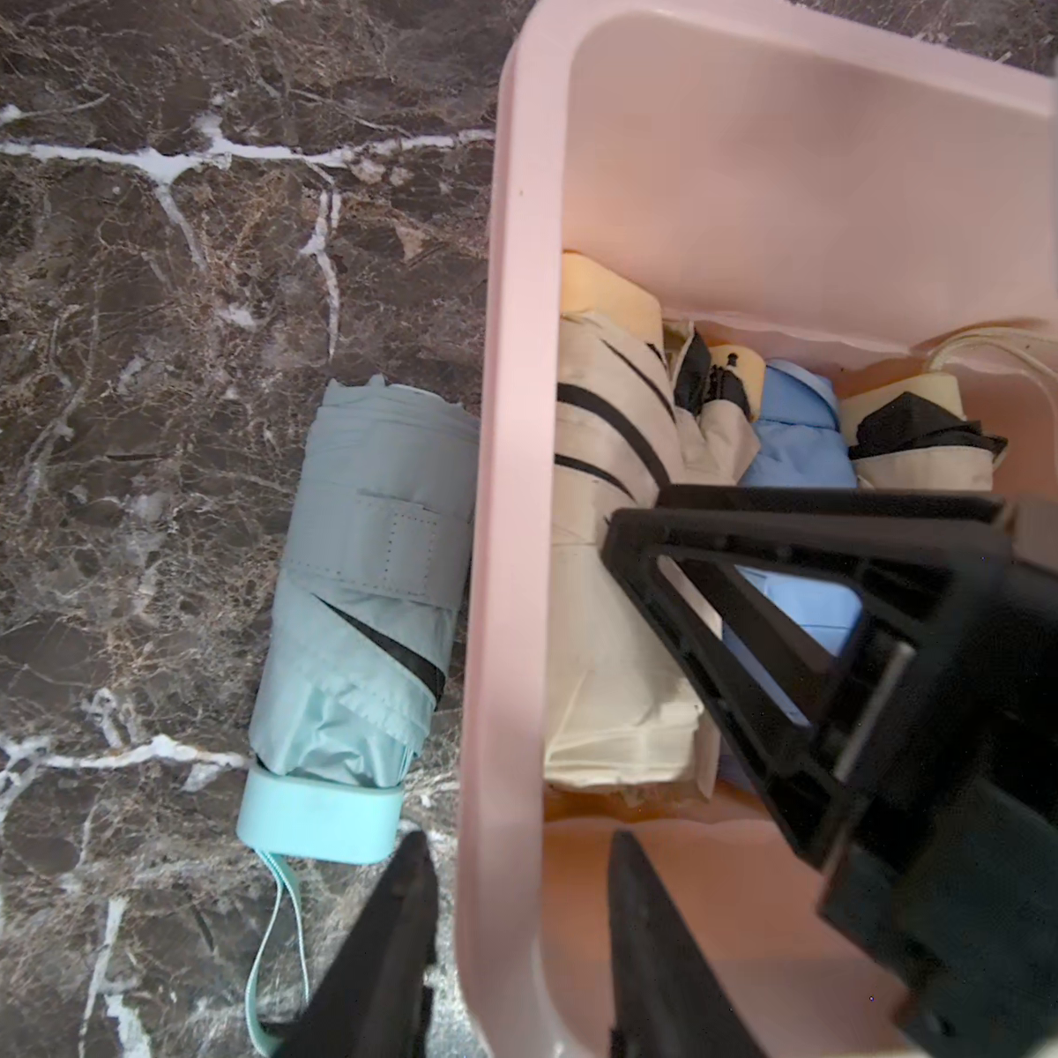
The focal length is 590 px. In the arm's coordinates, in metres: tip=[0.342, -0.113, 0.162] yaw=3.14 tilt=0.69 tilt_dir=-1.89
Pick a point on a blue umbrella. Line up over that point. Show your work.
Blue umbrella: pixel (793, 442)
Going straight down, the gripper lands at: (519, 861)
Error right in the image ≈ 0.138 m
Error up in the image ≈ 0.107 m
Image right, in the arm's axes = (cos(yaw), sin(yaw)) = (cos(3.14), sin(3.14)) = (-1.000, 0.002)
Image up, in the arm's axes = (-sin(yaw), cos(yaw)) = (-0.002, -1.000)
Move = error right × image right + error up × image up = 0.138 × (-1.000, 0.002) + 0.107 × (-0.002, -1.000) = (-0.138, -0.107) m
Goal = tip + move = (0.342, -0.113) + (-0.138, -0.107) = (0.204, -0.220) m
Distance to move = √((-0.138)² + (-0.107)²) = 0.175 m
Lined up already (within 0.02 m)? 0.175 ≥ 0.02, so no
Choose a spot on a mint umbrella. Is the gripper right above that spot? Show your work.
Mint umbrella: pixel (363, 587)
Going straight down, the gripper lands at: (519, 861)
Error right in the image ≈ -0.027 m
Error up in the image ≈ 0.051 m
Image right, in the arm's axes = (cos(yaw), sin(yaw)) = (cos(3.14), sin(3.14)) = (-1.000, 0.002)
Image up, in the arm's axes = (-sin(yaw), cos(yaw)) = (-0.002, -1.000)
Move = error right × image right + error up × image up = -0.027 × (-1.000, 0.002) + 0.051 × (-0.002, -1.000) = (0.027, -0.051) m
Goal = tip + move = (0.342, -0.113) + (0.027, -0.051) = (0.369, -0.164) m
Distance to move = √(0.027² + (-0.051)²) = 0.058 m
Lined up (within 0.02 m)? 0.058 ≥ 0.02, so no
